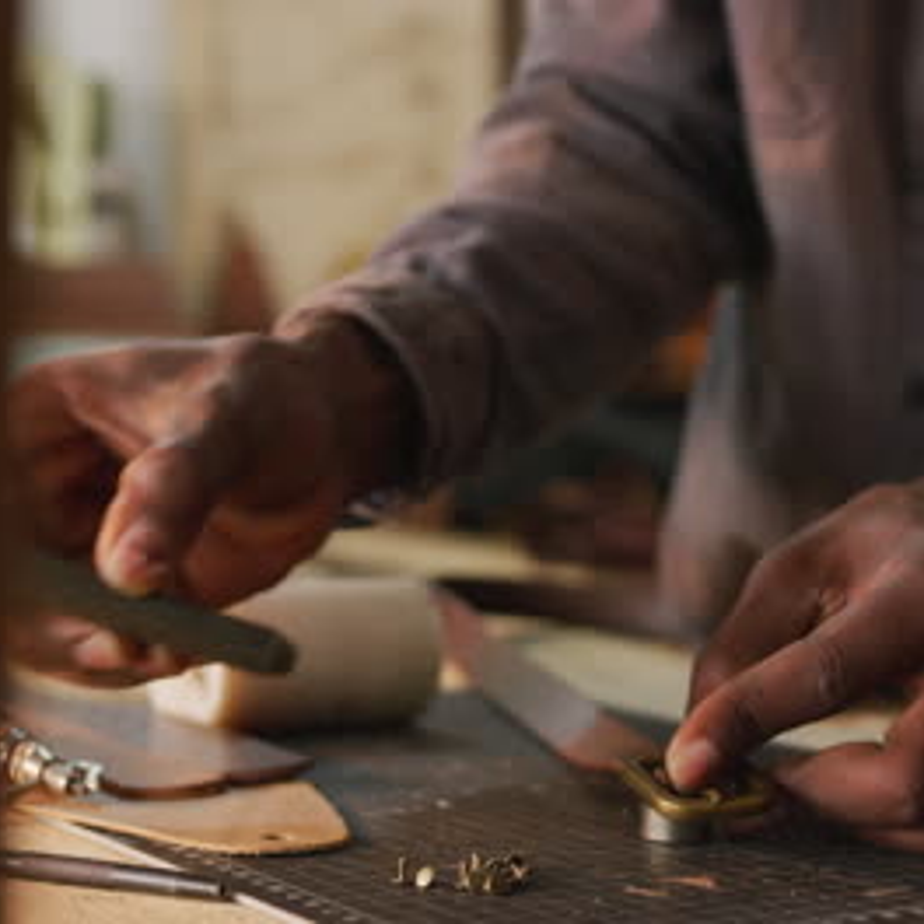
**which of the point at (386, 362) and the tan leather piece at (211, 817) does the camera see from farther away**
the point at (386, 362)

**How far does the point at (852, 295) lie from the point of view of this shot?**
roughly 4.7 feet

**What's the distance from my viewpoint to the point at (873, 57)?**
roughly 4.6 feet

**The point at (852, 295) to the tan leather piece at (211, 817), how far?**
roughly 1.6 feet

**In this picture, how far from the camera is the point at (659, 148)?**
roughly 4.8 feet

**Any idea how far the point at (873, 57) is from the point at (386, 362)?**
roughly 0.9 feet

